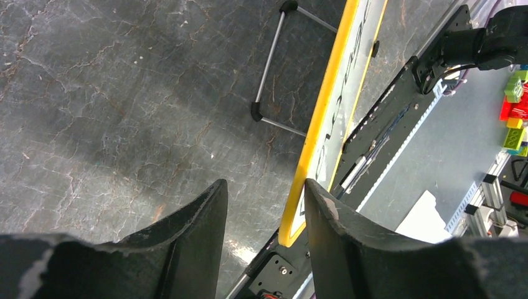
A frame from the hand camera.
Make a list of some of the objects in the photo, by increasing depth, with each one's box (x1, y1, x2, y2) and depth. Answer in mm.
- green toy block: [504, 76, 524, 103], 720 mm
- red toy block: [499, 97, 517, 121], 760 mm
- yellow toy block: [506, 118, 523, 129], 776 mm
- green toy block: [503, 128, 526, 151], 788 mm

